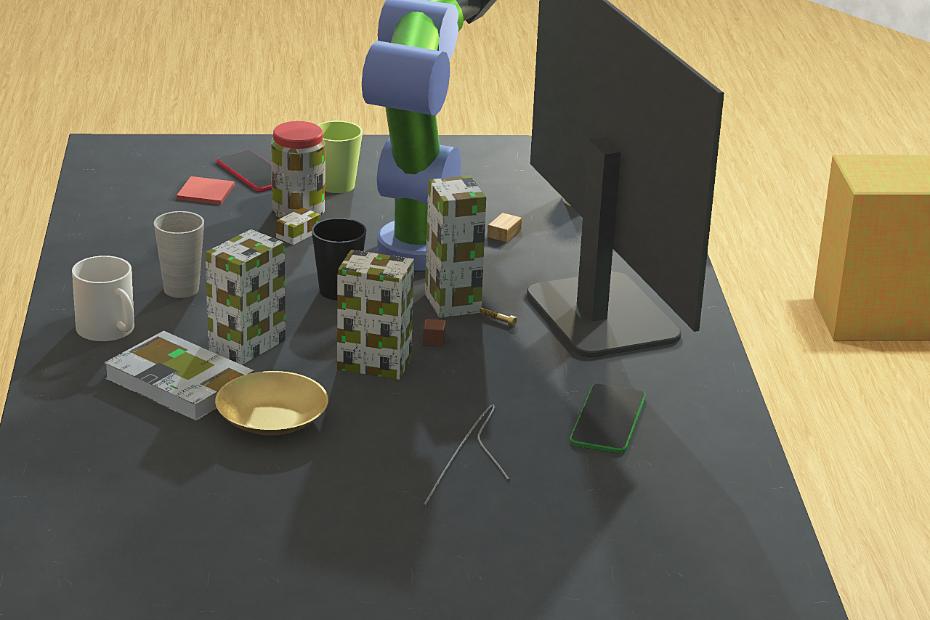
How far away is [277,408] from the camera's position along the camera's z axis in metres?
2.755

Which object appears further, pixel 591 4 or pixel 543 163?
pixel 543 163

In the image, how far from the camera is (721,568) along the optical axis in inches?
97.45

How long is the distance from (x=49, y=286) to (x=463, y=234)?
24.91 inches

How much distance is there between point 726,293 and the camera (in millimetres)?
4707

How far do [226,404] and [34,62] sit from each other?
3.286 metres

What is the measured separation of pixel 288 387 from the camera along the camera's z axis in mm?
2780

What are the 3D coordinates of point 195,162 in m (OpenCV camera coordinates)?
(-0.458, -0.250, 3.443)

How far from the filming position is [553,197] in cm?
337.4

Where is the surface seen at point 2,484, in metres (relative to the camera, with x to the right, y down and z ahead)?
(-0.588, 0.222, 2.579)

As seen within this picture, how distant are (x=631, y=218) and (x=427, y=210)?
1.037 ft

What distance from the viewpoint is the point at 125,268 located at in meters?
2.924

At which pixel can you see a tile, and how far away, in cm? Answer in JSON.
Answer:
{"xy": [205, 190], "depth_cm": 333.4}

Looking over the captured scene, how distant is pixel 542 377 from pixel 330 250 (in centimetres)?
38.0

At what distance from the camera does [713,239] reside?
4.952 metres

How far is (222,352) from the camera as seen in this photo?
2.873 meters

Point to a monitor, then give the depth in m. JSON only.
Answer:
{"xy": [623, 174], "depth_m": 2.870}

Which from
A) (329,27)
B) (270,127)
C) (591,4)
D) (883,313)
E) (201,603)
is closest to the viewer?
(201,603)

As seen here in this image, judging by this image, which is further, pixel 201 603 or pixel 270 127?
pixel 270 127
